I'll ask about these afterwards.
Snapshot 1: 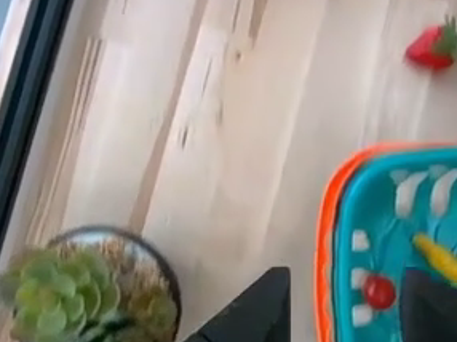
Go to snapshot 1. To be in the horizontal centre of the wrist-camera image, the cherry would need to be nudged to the left.
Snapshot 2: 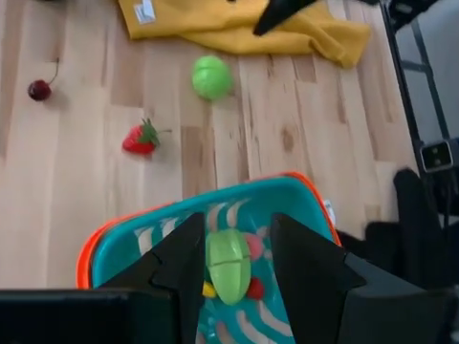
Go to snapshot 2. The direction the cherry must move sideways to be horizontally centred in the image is right.
